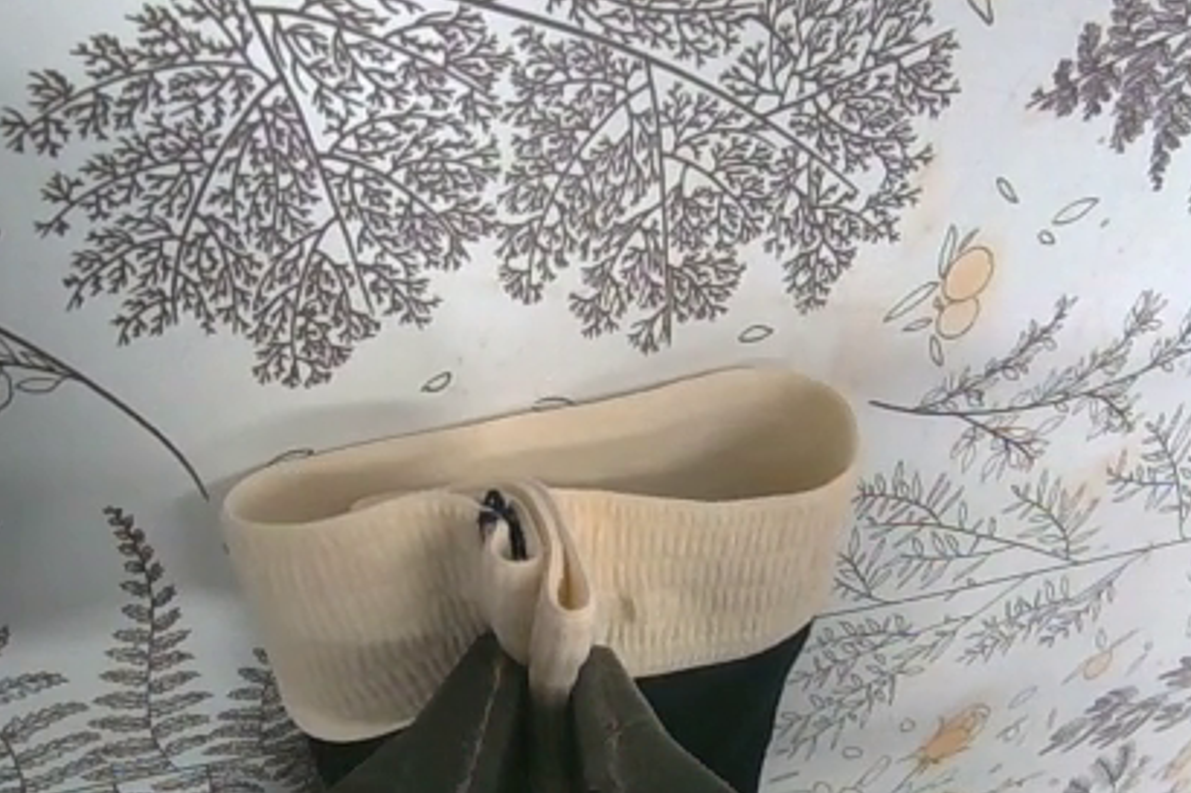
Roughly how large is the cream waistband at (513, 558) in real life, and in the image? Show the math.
Actual span ≈ 8.1 cm
Endpoints: (257, 614), (848, 487)
Span in pixels = √((848 - 257)² + (614 - 487)²) = 604 px
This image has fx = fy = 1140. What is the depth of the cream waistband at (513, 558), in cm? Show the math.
Distance from the camera = focal length · actual span / span in pixels = 1140 · 8.1 / 604 = 15.3 cm
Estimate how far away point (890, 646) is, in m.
0.24
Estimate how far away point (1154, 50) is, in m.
0.17
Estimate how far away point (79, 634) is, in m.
0.15
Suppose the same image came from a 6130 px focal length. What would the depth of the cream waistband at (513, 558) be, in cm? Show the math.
Distance from the camera = focal length · actual span / span in pixels = 6130 · 8.1 / 604 = 82.2 cm
